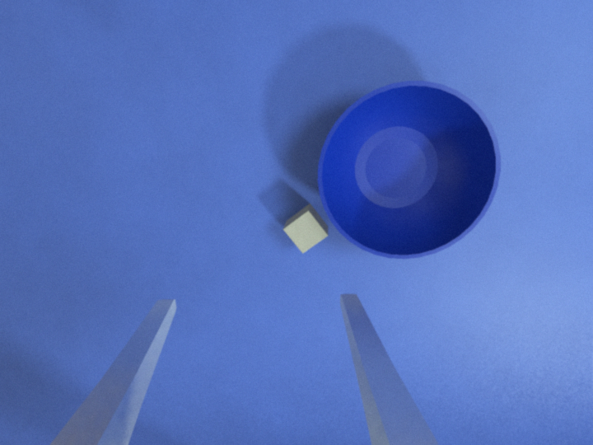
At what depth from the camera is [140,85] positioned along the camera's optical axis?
0.921 feet

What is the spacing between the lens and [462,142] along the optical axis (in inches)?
9.87

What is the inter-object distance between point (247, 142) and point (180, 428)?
0.316 m

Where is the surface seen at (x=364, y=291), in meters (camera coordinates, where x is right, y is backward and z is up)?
(0.061, -0.312, -0.062)

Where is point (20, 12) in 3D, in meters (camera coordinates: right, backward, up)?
(-0.218, -0.274, 0.165)

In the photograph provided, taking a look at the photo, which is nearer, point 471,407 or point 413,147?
point 413,147

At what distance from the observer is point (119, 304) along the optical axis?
13.39 inches

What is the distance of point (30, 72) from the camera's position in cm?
28.6

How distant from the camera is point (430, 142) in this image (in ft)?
0.877

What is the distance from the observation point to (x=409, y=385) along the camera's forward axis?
33.5 cm

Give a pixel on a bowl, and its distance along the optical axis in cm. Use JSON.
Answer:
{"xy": [408, 170], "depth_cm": 27.6}

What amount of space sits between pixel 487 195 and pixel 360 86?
122mm

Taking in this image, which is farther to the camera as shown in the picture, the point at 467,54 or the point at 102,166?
the point at 102,166

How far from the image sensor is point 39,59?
28.2cm

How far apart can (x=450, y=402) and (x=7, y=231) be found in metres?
0.455

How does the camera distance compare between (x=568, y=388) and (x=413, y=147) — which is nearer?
(x=413, y=147)

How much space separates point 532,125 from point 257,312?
275 mm

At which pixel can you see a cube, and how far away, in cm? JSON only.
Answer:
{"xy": [306, 228], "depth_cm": 27.4}

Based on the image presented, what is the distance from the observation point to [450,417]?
341mm
